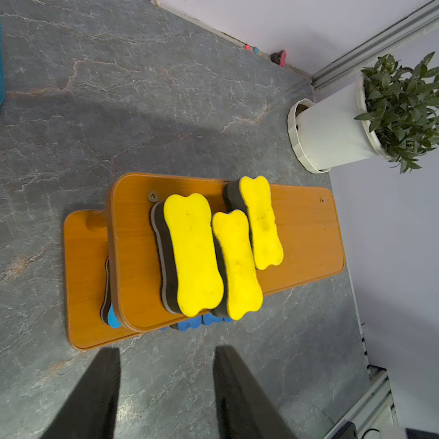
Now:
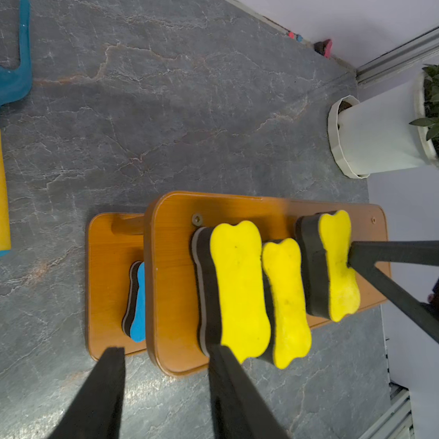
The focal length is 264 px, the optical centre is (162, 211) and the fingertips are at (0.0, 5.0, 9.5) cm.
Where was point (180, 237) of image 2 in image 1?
[139, 212]
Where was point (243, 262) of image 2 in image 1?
[195, 227]
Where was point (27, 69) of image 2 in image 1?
[0, 83]
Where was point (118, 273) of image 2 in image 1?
[95, 266]
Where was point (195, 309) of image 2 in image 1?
[157, 272]
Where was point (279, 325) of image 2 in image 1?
[231, 282]
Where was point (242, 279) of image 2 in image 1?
[195, 241]
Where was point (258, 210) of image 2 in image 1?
[209, 190]
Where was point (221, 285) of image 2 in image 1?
[176, 246]
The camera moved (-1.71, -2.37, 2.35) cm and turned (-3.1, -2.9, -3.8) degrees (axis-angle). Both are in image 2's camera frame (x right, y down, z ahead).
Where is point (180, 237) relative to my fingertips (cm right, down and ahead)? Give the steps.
In image 1: (139, 212)
Lens distortion: small
Without the rotation = (139, 212) rotated by (3.1, 2.9, 3.8) degrees = (153, 197)
Parallax in y = 197 − 237 = -40 px
Pixels from centre = 197 − 211 = -14 px
Depth = (focal length × move down − pixels from centre × move ahead) ÷ parallax = (264 × (-2.37) − (-14) × 2.35) ÷ (-40) = (-625.68 − (-32.9)) ÷ (-40) = -592.78 ÷ (-40) = 14.8 cm
Right of the camera = (x − centre x) × depth ÷ focal length = (180 − 162) × 14.8 ÷ 264 = 1.0 cm
Down from the camera = (y − centre y) × depth ÷ focal length = (237 − 211) × 14.8 ÷ 264 = 1.5 cm
From the fingertips = (right, down, depth) − fingertips = (1.0, 1.5, 14.8) − (0.0, 5.0, 9.5) = (1.0, -3.5, 5.3) cm
Between the fingers? no
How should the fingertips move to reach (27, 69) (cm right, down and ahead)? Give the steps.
In image 1: (0, 83)
Lens distortion: small, but non-square pixels can throw off triangulation
Depth by eye ≈ 24.2 cm
Right of the camera ≈ -12.4 cm
Down from the camera ≈ -12.2 cm
From the fingertips = (right, down, depth) − fingertips = (-12.4, -12.2, 24.2) − (0.0, 5.0, 9.5) = (-12.4, -17.2, 14.7) cm
Between the fingers? no
